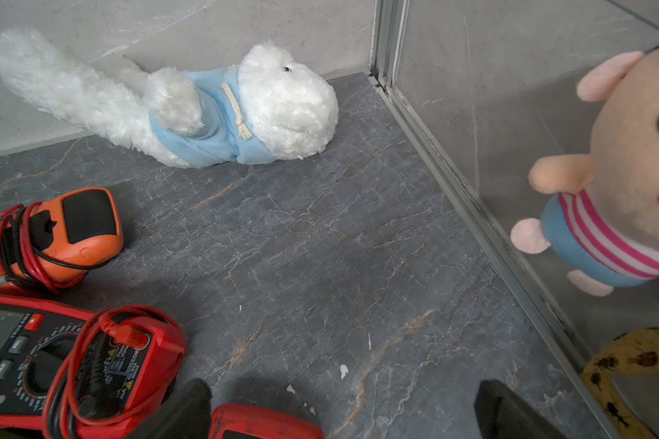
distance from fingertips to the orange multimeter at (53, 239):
30.9 cm.
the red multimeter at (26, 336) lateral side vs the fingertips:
Left.
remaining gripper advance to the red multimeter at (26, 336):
8.6 cm.
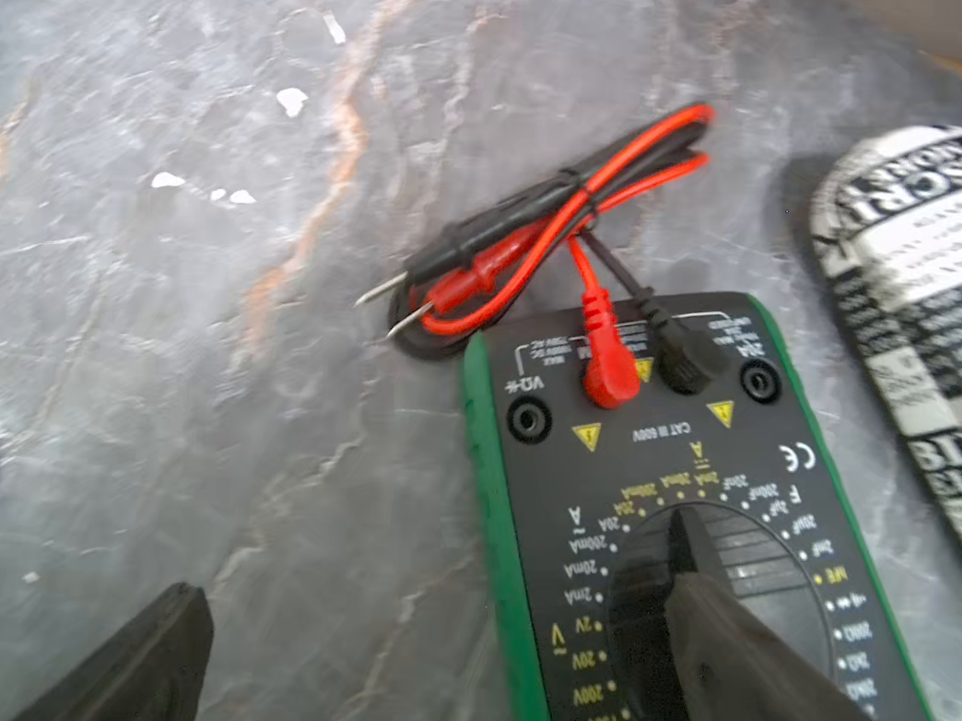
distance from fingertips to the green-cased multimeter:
3.9 cm.
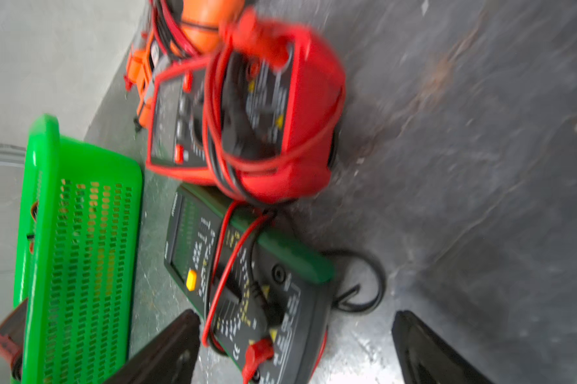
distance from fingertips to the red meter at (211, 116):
9.1 cm.
